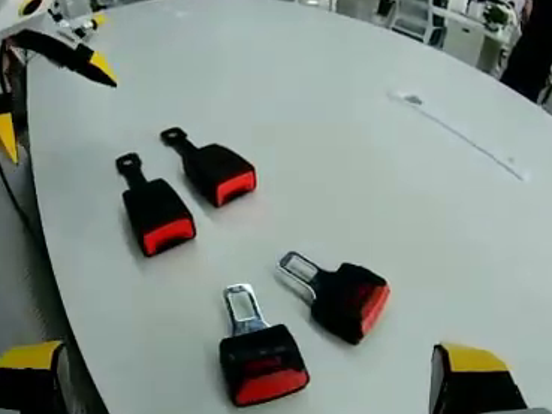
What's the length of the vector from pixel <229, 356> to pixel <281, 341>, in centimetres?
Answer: Measured point to point, pixel <229, 356> and pixel <281, 341> are 3.5 centimetres apart.
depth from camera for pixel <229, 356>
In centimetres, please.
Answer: In camera coordinates, pixel <229, 356> has a depth of 18.4 centimetres.
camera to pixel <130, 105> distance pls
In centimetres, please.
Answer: Along the camera's viewing axis, pixel <130, 105> is 46.1 centimetres out.
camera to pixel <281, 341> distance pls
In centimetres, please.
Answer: The depth of pixel <281, 341> is 19.4 centimetres.
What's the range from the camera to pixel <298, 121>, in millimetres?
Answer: Seen from the camera, pixel <298, 121> lies at a depth of 462 millimetres.
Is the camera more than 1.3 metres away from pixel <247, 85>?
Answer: Nope.
